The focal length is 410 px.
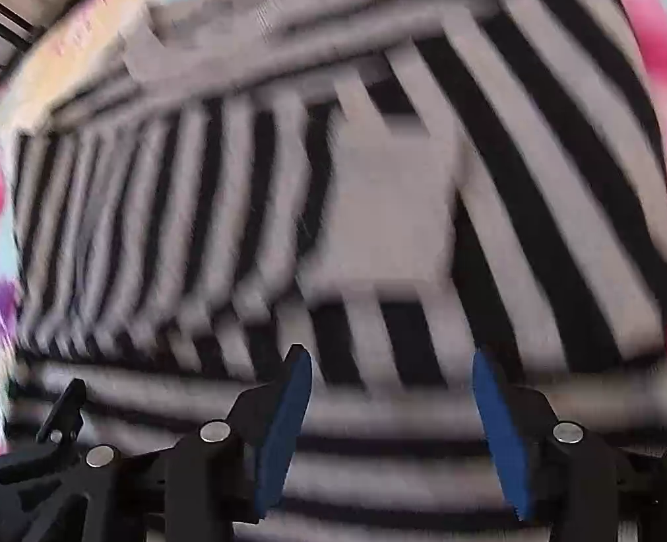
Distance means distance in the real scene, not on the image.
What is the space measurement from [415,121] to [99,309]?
20.0cm

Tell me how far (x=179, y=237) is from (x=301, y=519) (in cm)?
14.4

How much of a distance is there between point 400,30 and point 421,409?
6.42 inches

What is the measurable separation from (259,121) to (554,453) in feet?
0.596

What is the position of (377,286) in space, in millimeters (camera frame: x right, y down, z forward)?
(17, 6, 155)

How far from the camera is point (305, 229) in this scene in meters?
0.171

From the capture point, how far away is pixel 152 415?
18.7 centimetres

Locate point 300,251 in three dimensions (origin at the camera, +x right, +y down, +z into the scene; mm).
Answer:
(-14, -8, 170)

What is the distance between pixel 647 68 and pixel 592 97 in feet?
0.135

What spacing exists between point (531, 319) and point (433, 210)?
0.055m

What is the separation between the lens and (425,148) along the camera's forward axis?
153mm

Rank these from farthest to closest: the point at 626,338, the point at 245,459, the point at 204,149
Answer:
the point at 204,149, the point at 626,338, the point at 245,459

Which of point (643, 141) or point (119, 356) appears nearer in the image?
point (643, 141)

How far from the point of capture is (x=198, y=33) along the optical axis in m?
0.215

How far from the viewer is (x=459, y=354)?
5.44 inches

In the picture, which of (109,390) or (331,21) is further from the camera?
(109,390)

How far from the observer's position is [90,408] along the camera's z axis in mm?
206

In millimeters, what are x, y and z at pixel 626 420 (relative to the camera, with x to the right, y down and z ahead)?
(100, 55, 109)

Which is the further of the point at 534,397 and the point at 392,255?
the point at 392,255

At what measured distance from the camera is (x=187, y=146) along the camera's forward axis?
203 mm

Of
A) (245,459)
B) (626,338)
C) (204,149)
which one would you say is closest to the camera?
(245,459)

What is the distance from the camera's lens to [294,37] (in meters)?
0.184

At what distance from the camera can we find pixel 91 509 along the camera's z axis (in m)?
0.054
